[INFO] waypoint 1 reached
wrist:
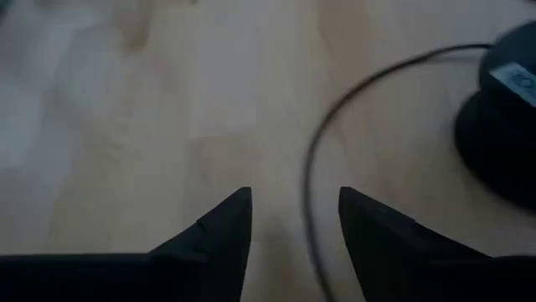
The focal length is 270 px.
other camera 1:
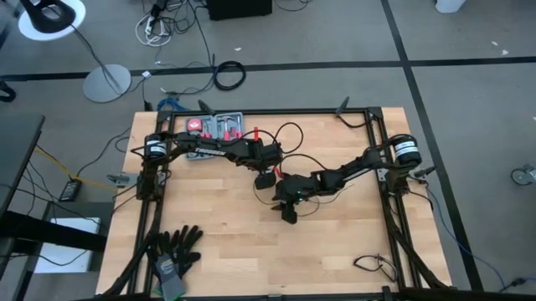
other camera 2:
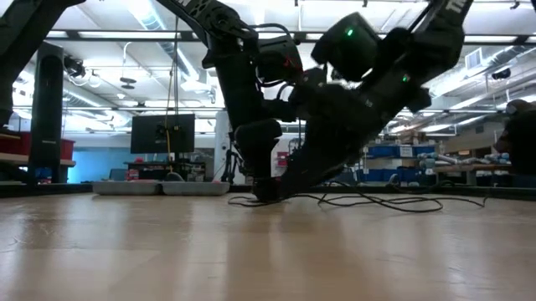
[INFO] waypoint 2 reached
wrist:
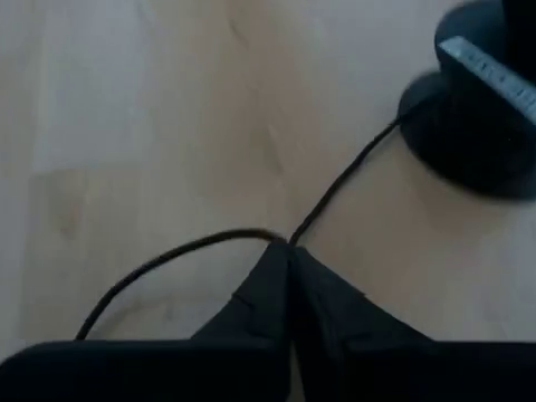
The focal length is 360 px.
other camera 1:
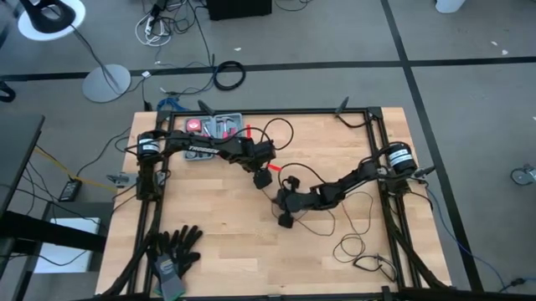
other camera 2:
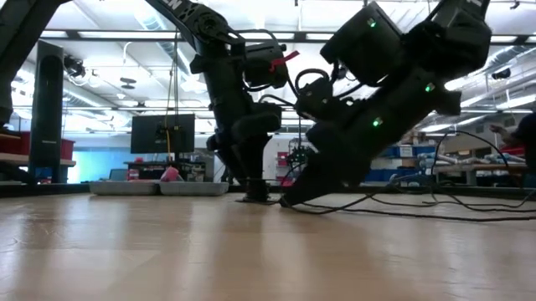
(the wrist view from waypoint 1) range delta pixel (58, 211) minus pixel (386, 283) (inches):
4
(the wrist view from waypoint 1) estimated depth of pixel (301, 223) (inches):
5
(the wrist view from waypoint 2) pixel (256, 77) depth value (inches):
6
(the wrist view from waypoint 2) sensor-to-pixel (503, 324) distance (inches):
4
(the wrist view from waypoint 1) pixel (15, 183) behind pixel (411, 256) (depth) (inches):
5
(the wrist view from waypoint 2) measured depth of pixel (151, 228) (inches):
4
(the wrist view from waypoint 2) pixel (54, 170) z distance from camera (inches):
5
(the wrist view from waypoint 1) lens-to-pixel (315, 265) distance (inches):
4
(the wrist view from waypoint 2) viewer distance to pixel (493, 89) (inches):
4
